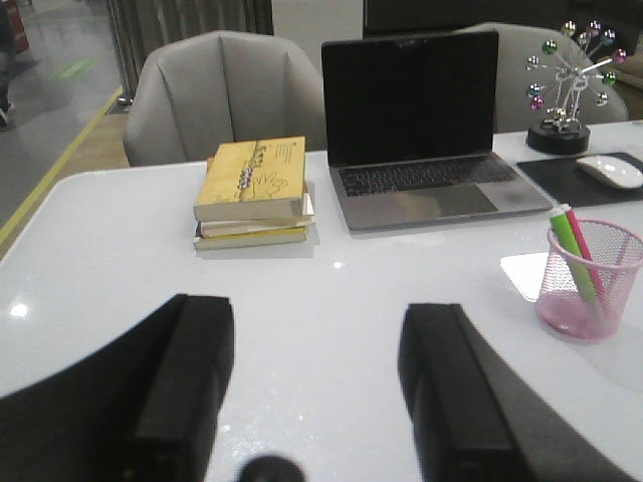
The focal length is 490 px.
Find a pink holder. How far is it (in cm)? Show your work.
Location: (581, 301)
Endpoints: (579, 338), (599, 221)
Size in the image = √((599 − 579)² + (338 − 221)²) = 119 px
Physical size ≈ 12.2 cm
Distance from the camera = focal length × physical size / size in the image = 490 × 12.2 / 119 = 50.2 cm
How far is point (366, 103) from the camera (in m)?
0.835
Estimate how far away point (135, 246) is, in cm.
68.9
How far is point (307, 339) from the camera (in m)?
0.521
